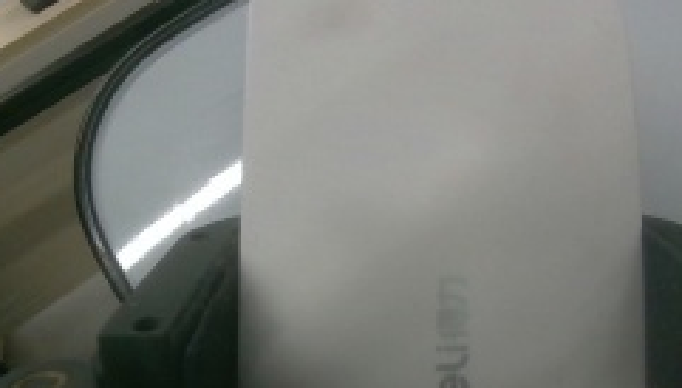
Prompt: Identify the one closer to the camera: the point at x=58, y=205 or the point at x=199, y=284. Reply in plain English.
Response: The point at x=199, y=284 is nearer the lens.

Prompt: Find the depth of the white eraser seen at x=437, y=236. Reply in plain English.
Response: That's 8.8 cm.

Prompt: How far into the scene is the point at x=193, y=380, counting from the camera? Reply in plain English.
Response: It's about 7.3 cm away.

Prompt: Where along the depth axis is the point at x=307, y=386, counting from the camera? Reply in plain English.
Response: Somewhere near 8.5 cm.

